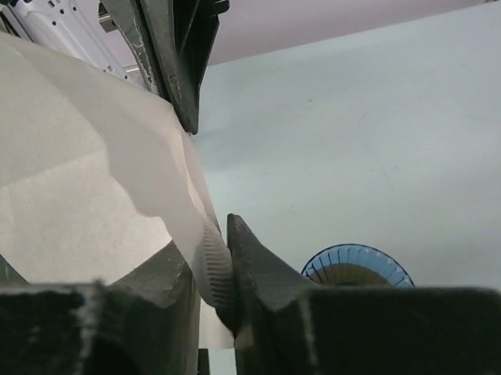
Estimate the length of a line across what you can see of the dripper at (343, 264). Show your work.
True size ≈ 7.8 cm
Opposite edges: (306, 264), (400, 265)
Size in the image = √((400 − 306)² + (265 − 264)²) = 94 px
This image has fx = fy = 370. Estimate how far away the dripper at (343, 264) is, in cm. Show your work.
Distance = focal length × true size / size in the image = 370 × 7.8 / 94 = 30.7 cm
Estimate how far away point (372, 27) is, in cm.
85.0
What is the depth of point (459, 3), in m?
0.818
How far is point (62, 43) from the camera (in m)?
0.472
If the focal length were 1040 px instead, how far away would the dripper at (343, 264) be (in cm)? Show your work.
Distance = focal length × true size / size in the image = 1040 × 7.8 / 94 = 86.3 cm
